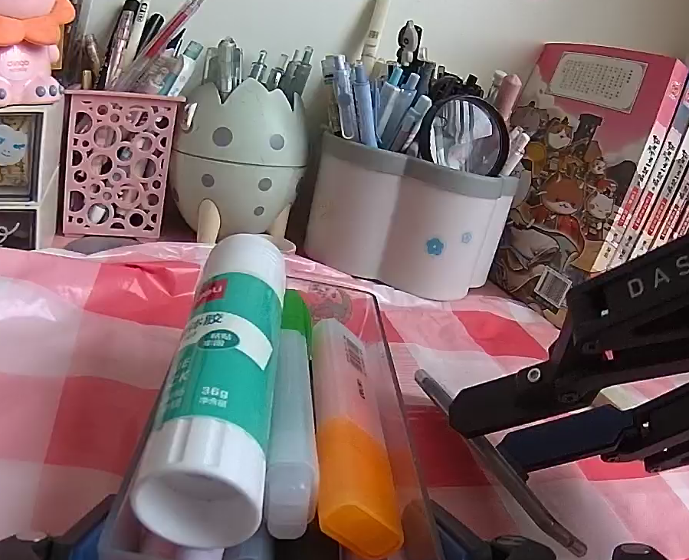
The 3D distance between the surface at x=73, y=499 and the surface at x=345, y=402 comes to 8.8 cm.
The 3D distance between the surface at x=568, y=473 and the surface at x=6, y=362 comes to 24.2 cm.
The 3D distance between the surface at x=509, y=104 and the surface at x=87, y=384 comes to 30.1 cm.
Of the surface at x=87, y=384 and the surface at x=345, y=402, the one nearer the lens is the surface at x=345, y=402.
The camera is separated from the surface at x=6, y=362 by 19.6 cm.
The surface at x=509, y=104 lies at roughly 35.5 cm from the camera.
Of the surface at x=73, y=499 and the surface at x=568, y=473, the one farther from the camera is the surface at x=568, y=473.
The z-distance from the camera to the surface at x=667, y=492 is 23.3 cm.
